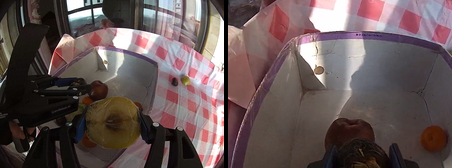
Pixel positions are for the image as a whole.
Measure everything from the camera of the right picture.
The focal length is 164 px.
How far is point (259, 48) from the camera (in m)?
0.168
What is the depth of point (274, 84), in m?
0.177
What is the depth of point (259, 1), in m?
0.502
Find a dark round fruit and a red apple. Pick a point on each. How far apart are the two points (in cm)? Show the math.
Dark round fruit: at (362, 167), depth ≈ 9.8 cm
Red apple: at (349, 131), depth ≈ 19.5 cm
Offset in the image plane ≈ 1.8 cm
Depth offset = 19.5 - 9.8 = 9.7 cm
Distance = √(offset in the image plane² + depth offset²) = √(1.8² + 9.7²) = 9.9 cm
